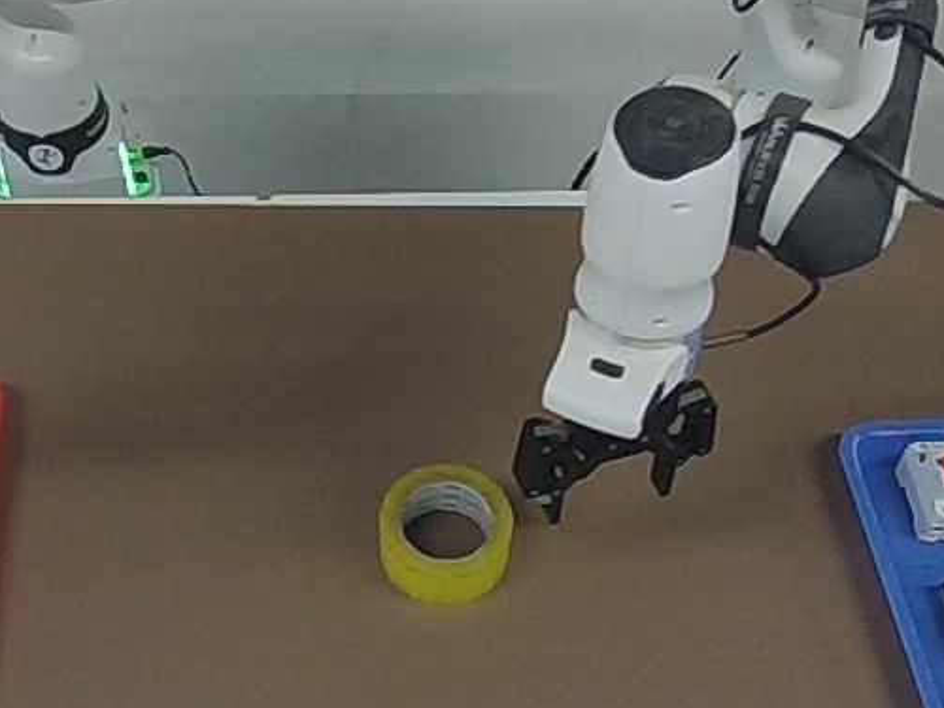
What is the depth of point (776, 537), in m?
1.013
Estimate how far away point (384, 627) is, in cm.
95.4
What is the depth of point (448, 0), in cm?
176.7
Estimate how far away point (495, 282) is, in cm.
118.4
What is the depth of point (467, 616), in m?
0.962
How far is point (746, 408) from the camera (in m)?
1.098
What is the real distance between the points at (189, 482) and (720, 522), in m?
0.472
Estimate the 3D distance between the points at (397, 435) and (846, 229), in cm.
48.6
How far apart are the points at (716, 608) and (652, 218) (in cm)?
43.0
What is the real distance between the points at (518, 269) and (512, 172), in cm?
89.6
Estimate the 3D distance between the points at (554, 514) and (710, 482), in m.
0.231
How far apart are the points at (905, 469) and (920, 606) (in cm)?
13.1
